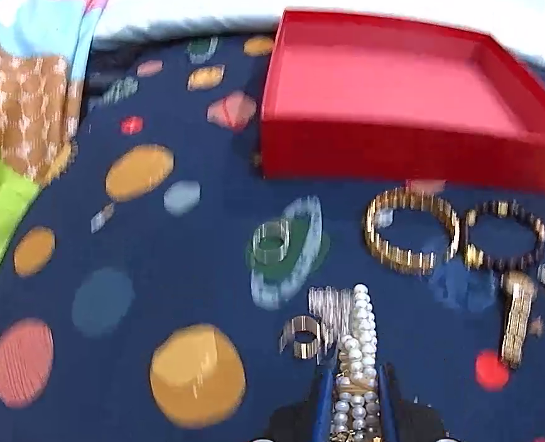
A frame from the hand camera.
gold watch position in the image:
<517, 316>
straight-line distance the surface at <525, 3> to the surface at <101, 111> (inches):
35.2
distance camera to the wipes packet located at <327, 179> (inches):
not visible
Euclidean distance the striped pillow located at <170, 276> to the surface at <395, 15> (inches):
not in the image
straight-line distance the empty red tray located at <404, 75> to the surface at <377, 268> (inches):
9.8
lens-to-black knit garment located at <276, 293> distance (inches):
not visible
